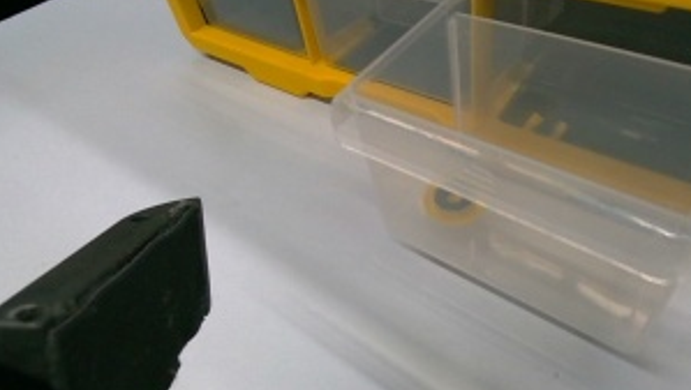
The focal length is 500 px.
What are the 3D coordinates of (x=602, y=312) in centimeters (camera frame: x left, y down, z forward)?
(-9.5, 4.4, 17.8)

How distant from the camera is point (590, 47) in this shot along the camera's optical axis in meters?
0.172

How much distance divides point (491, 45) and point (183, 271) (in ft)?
0.531

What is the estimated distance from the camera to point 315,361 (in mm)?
219

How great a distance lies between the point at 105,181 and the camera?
1.083 ft

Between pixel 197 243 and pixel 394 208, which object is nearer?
pixel 197 243

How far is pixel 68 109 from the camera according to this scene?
39.8 centimetres

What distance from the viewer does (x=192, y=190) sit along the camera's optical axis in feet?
1.013

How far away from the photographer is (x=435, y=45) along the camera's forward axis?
203mm

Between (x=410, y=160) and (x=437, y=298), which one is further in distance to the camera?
(x=437, y=298)

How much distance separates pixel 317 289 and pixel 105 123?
227 millimetres

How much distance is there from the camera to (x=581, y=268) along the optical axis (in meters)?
0.167

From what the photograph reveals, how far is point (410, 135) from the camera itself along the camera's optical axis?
15.5 centimetres

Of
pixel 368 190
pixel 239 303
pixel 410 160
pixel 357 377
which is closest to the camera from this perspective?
pixel 410 160

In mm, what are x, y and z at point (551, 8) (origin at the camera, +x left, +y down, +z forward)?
(-89, -81, 205)

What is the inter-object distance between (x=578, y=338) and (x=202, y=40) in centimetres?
33.3

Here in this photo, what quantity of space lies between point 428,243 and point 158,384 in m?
0.158
